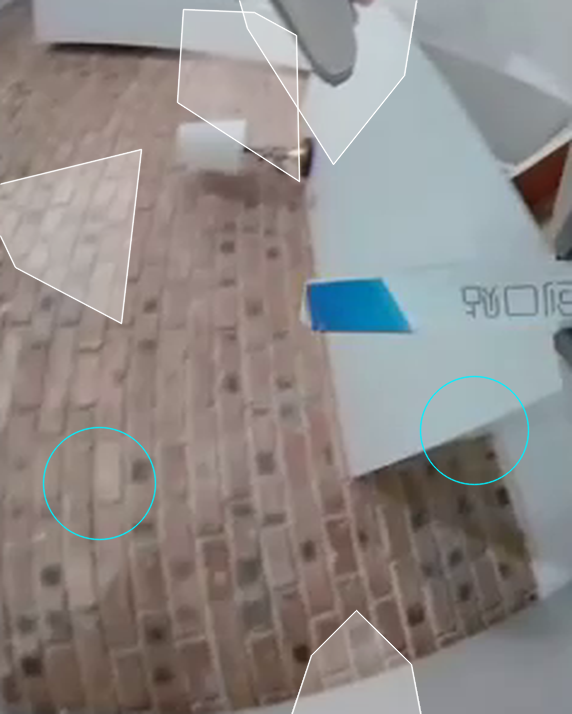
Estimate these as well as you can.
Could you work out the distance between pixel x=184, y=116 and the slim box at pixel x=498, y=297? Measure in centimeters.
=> Roughly 146.1 centimeters in a straight line.
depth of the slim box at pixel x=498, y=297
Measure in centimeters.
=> 9.3 centimeters.
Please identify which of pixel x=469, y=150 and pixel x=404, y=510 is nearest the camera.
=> Pixel x=469, y=150 sits closer.
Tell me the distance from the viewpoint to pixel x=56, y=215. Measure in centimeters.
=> I'd say 91.9 centimeters.
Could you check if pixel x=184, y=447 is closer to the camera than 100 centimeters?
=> yes
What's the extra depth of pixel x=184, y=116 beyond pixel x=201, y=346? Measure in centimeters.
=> Roughly 34.6 centimeters farther from the camera.
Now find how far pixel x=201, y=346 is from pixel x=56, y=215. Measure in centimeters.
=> 56.4 centimeters or so.
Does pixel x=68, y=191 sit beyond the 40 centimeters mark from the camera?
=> yes
